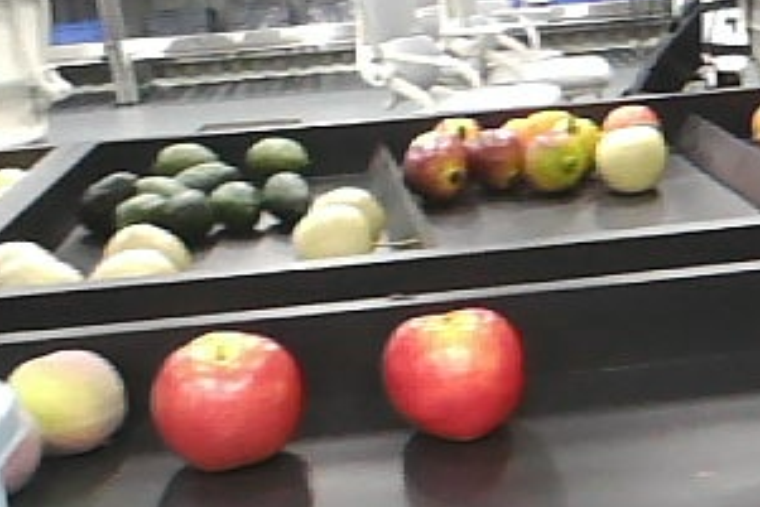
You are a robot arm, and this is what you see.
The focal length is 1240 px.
What does the big apple at pixel (228, 394) measure across?
(1) 20.2 centimetres (2) 10.0 centimetres
-> 2
